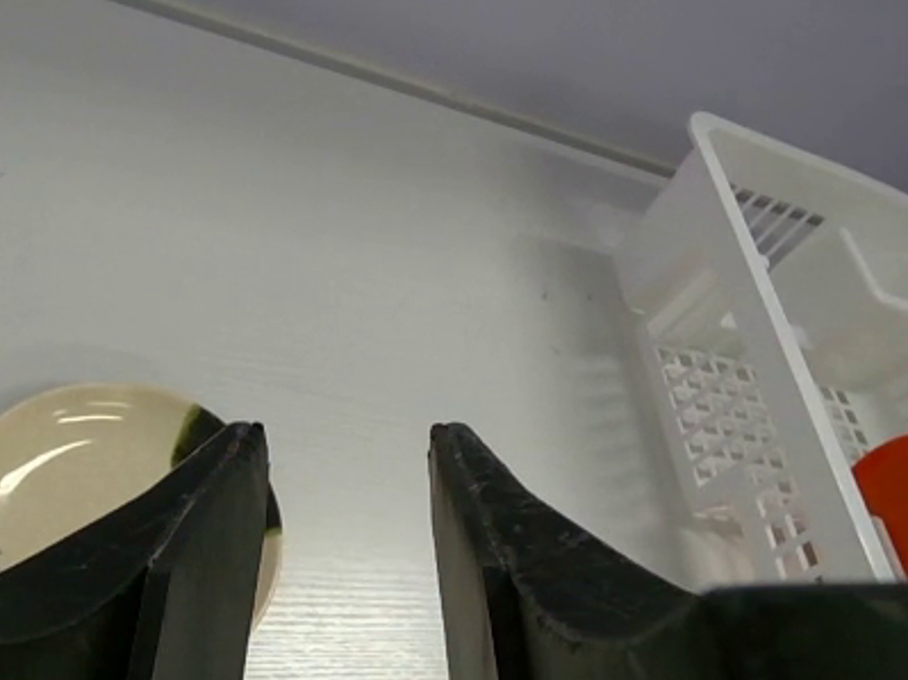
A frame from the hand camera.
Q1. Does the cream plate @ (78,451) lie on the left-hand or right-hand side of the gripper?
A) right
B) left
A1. B

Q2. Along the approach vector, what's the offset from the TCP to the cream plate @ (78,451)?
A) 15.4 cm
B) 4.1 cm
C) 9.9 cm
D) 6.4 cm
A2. A

